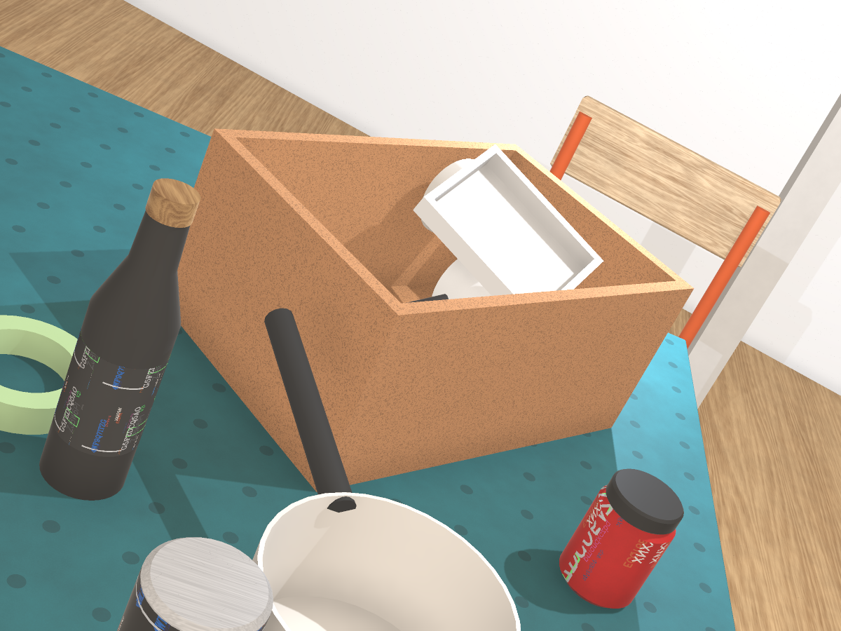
Tell me the distance between the camera and the bottle at column 121, row 355. No need to be exact. Spell it out. Seventy-seven centimetres.
Can you measure the tray at column 506, row 229 to the jar at column 621, row 538? No need to be exact. Spell it out. Thirty-three centimetres.
Let me know the depth of the surface at column 318, row 531. No need to be exact. Spell it out. Seventy-nine centimetres.
If you measured straight from the surface at column 57, row 92 to the bottle at column 121, row 355 with a ruler, what would you get? No need to be exact. Spell it out. Sixty-seven centimetres.
Find the depth of the tray at column 506, row 229. No need to be exact. Spell it out. One hundred eleven centimetres.
Please tell me the depth of the jar at column 621, row 538 as seen from the camera. No need to be exact. Spell it out. Ninety-one centimetres.
How far from the camera would you say the surface at column 57, row 92 is? No need to be exact. Spell it out. One hundred thirty-four centimetres.
Tell me the distance between the camera and the surface at column 655, row 63. No need to be exact. Spell it out. Three hundred sixty-eight centimetres.
